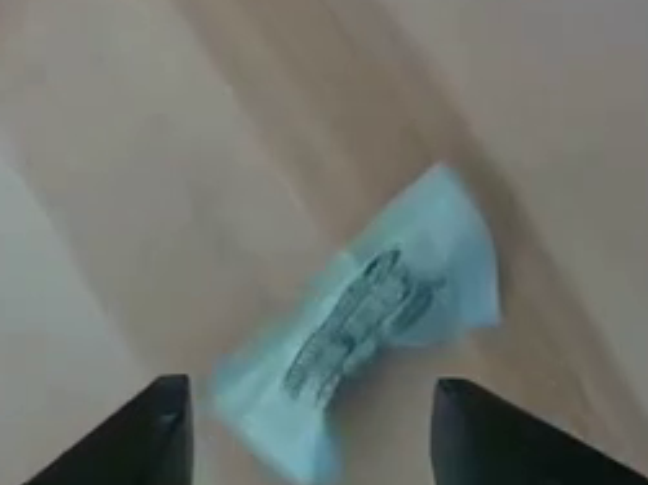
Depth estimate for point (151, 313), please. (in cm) 16.1 cm
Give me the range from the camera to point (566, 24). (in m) 0.170 m
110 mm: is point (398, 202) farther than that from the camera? yep
